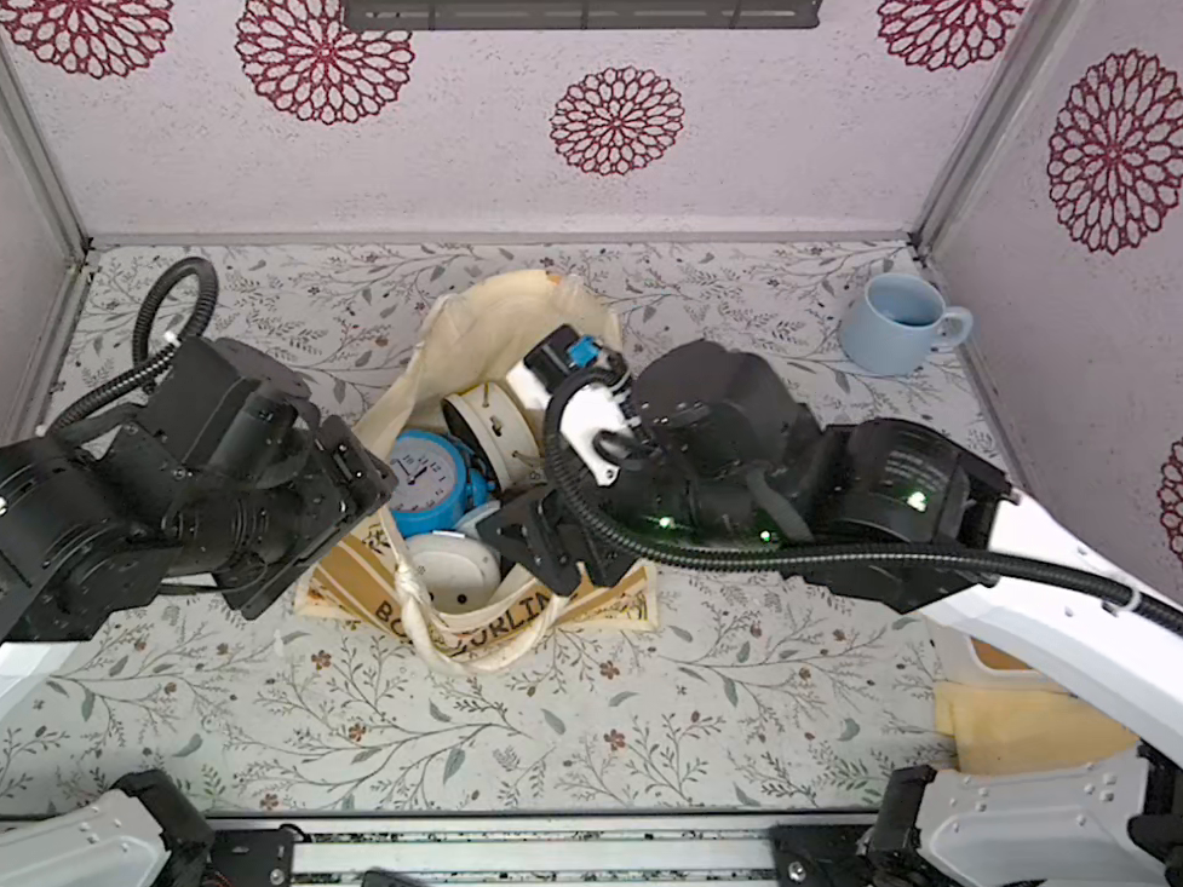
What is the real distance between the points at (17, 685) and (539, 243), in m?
0.933
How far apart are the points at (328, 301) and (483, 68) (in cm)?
35.4
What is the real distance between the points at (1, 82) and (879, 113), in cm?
106.2
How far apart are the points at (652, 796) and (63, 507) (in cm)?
63.4
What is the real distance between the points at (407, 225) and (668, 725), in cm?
71.9
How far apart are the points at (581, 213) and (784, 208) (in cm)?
28.2
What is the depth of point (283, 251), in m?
1.227
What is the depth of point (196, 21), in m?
1.026
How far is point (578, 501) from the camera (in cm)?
45.4
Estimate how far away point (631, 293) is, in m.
1.174
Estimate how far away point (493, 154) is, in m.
1.179
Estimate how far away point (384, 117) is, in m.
1.130
